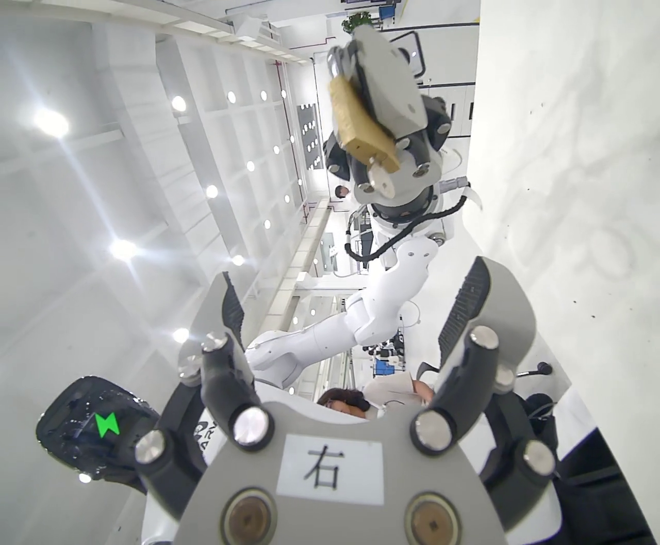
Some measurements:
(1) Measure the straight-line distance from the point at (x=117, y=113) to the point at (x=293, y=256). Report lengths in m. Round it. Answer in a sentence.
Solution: A straight line from the point at (x=117, y=113) to the point at (x=293, y=256) would be 4.64 m long.
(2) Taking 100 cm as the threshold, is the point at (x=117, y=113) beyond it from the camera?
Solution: Yes.
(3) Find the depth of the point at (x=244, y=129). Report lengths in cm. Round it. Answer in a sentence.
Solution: From the lens, the point at (x=244, y=129) is about 531 cm away.
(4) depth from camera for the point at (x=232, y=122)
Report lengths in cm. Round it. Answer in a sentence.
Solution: The estimated depth of the point at (x=232, y=122) from the camera is 492 cm.
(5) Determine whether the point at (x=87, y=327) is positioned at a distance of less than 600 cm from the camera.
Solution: Yes.
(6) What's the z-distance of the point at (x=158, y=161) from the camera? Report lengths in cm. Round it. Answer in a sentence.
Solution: In this image, the depth of the point at (x=158, y=161) is roughly 330 cm.
